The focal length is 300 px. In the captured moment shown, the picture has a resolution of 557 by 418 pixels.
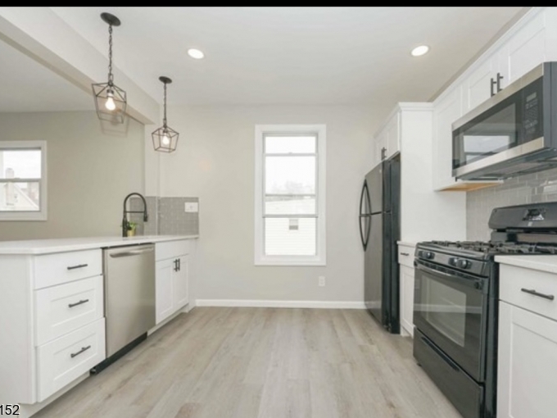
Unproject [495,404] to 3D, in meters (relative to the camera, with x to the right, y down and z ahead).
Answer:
(1.03, 0.92, 1.35)

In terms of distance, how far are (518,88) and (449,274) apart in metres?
1.08

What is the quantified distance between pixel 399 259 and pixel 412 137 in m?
1.13

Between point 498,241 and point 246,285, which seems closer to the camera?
point 498,241

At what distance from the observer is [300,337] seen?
2.69 metres

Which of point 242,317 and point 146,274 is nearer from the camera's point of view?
point 146,274

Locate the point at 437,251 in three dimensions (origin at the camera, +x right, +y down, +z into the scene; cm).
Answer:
(101, 27, 181)

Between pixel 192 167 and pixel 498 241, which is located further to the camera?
pixel 192 167

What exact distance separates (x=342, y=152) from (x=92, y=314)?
2.97m

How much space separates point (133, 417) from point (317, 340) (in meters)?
1.49

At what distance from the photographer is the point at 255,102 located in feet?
12.0

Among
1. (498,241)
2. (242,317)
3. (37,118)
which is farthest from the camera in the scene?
(37,118)

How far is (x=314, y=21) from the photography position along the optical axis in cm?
216

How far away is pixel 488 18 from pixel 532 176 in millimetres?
1184

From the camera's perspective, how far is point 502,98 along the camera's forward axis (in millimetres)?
1643

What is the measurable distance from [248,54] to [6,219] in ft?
13.4

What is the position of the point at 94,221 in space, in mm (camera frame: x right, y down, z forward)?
(-2446, 169, 4076)

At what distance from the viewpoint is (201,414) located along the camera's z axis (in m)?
1.66

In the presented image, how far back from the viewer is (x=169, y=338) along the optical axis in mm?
2770

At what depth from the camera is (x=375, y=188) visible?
2.96m

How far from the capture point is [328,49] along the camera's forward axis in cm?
251

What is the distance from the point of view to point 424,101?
3454 millimetres

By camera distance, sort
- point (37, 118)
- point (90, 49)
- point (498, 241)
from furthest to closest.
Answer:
1. point (37, 118)
2. point (90, 49)
3. point (498, 241)
